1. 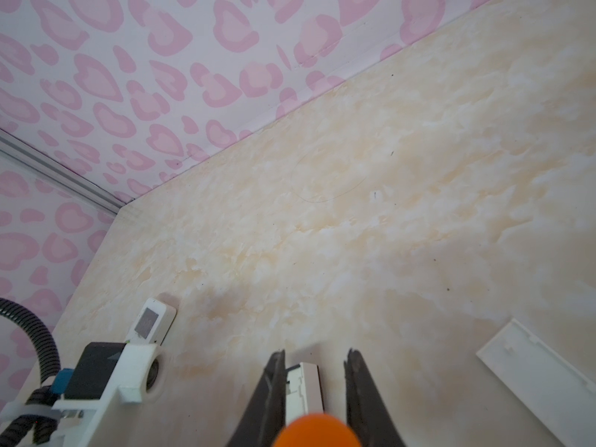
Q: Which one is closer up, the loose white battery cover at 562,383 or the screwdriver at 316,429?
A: screwdriver
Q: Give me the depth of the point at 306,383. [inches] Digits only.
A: 6.5
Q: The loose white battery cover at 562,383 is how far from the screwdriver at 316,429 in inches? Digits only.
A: 5.4
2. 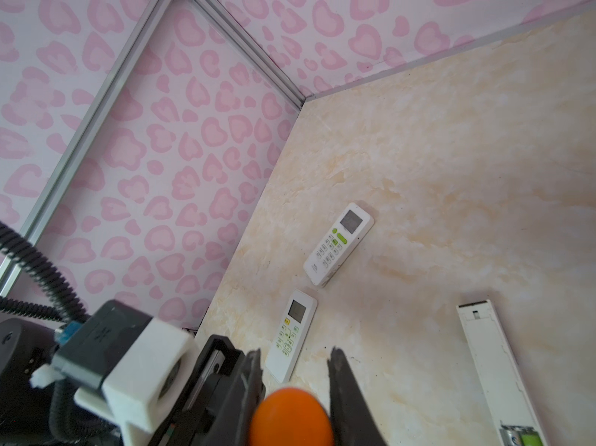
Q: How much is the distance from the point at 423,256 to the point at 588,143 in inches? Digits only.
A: 7.2
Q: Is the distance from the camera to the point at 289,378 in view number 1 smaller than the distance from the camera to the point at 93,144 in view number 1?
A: yes
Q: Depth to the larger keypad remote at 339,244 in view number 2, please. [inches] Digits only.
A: 16.1
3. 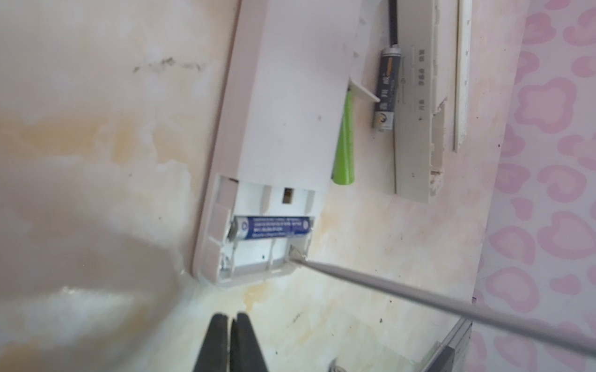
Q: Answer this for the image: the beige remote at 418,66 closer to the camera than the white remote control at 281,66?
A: no
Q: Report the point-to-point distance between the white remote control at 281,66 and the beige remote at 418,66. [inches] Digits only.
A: 4.8
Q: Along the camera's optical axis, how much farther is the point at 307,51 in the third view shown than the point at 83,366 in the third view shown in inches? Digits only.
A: 1.0
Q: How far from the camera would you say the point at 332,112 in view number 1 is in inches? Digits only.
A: 13.5
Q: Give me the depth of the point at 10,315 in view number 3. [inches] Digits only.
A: 2.4
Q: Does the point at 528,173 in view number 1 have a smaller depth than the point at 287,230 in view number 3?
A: no
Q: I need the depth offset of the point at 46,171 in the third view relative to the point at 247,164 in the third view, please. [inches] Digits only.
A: -1.3
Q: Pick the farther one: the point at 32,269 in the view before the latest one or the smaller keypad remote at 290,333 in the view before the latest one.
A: smaller keypad remote at 290,333 in the view before the latest one
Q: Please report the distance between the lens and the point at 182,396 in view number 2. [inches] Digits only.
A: 6.2
